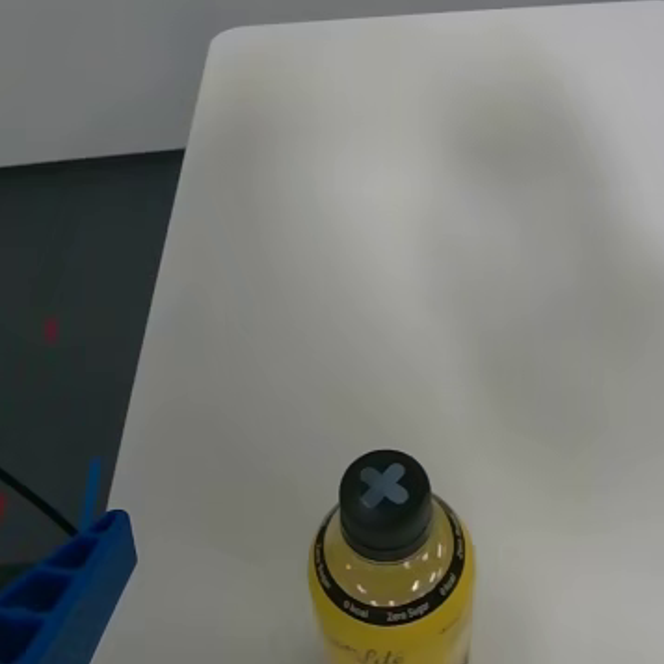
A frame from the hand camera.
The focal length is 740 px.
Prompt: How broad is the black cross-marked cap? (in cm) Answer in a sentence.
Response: The black cross-marked cap is roughly 3.0 cm across.

